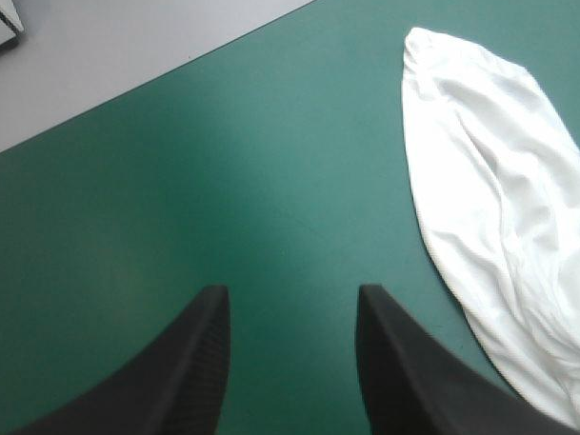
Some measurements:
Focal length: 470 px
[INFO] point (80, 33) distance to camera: 193.0 cm
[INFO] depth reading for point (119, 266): 49.8 cm
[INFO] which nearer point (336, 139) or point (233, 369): point (233, 369)
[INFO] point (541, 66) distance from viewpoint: 48.9 cm
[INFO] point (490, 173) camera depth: 45.1 cm
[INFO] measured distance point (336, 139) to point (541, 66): 22.5 cm
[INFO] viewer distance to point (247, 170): 51.3 cm
